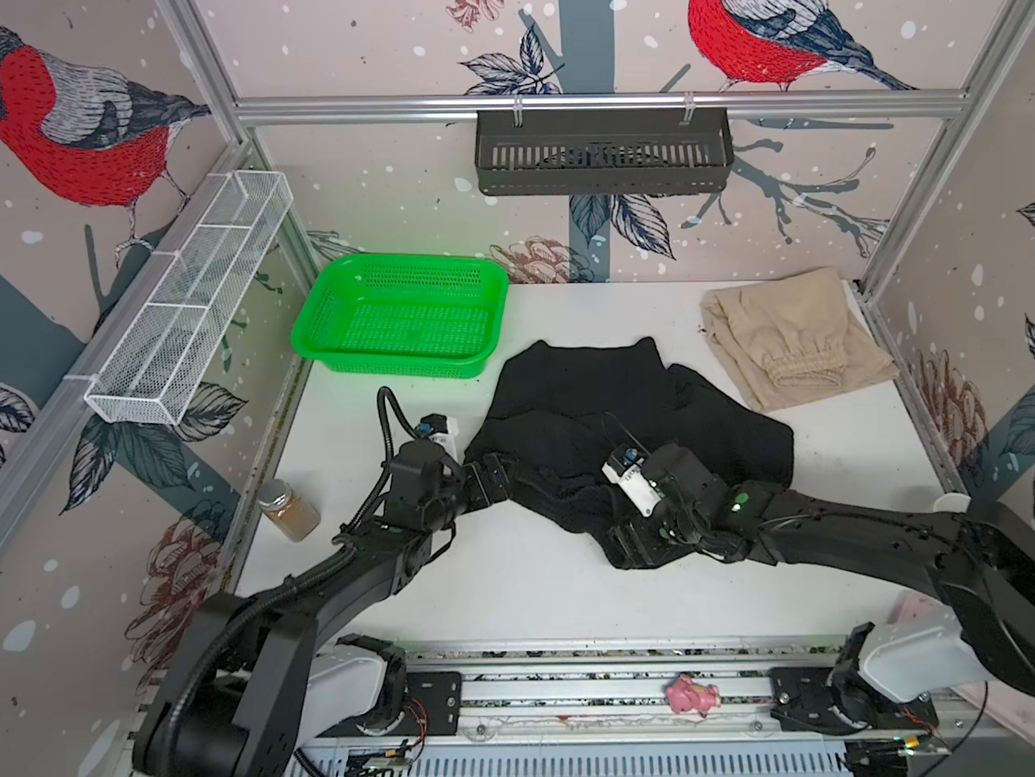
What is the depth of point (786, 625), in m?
0.818
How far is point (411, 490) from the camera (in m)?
0.683
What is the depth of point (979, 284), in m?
0.928
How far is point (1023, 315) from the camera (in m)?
0.832
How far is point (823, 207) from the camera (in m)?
1.130
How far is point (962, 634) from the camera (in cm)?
46.1
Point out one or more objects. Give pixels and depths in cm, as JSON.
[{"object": "aluminium base rail", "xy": [678, 714], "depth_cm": 73.7}, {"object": "pink toy figure", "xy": [684, 696], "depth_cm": 72.4}]
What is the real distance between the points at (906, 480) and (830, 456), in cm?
11.8
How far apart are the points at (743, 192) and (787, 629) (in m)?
0.746
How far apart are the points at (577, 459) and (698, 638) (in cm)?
30.5
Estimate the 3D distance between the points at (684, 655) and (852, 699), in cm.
21.9
